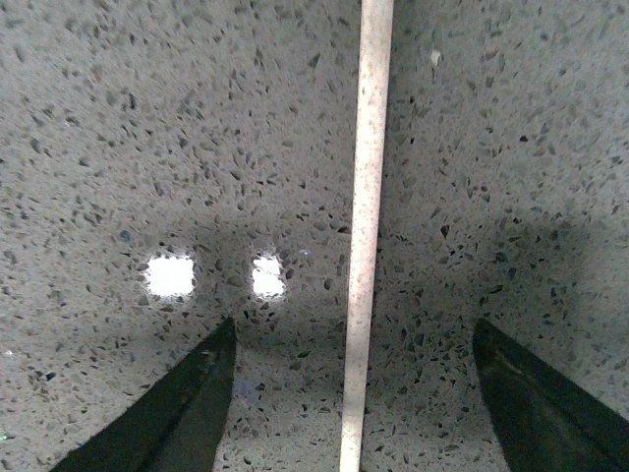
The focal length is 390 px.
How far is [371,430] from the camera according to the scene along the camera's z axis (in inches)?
4.40

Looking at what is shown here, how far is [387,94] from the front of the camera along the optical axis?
0.094m

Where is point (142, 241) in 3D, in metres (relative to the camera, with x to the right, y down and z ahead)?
(-0.045, 0.000, 0.102)

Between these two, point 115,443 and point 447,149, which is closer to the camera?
point 115,443

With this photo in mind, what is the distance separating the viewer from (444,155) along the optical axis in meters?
0.097

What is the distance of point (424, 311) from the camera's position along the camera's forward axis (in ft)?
0.344

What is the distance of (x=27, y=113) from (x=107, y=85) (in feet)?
0.072

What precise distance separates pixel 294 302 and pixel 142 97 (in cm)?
6.4

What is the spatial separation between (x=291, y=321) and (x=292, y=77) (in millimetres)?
62

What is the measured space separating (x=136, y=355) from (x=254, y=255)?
4.4cm

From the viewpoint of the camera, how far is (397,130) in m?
0.096

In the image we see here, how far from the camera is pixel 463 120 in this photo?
95 mm

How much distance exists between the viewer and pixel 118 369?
0.109 m

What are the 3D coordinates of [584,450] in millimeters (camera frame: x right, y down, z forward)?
(45, 35, 64)

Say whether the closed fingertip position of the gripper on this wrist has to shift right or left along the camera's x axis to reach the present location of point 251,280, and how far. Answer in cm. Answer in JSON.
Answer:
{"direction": "left", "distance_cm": 2.5}

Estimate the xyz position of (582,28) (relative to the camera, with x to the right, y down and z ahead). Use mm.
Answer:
(63, -50, 91)

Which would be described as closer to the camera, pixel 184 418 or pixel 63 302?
pixel 184 418

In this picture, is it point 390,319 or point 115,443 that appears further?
point 390,319

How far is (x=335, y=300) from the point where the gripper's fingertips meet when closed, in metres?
0.008

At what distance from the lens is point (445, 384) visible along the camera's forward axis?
109mm

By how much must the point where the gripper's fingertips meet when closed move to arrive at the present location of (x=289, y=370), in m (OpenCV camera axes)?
(-0.015, 0.013, 0.008)

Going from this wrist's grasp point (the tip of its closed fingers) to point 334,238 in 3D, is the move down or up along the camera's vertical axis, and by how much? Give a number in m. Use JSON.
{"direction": "up", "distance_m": 0.023}

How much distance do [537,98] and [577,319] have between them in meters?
0.059

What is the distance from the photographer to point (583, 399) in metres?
0.071

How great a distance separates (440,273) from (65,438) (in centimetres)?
11.7
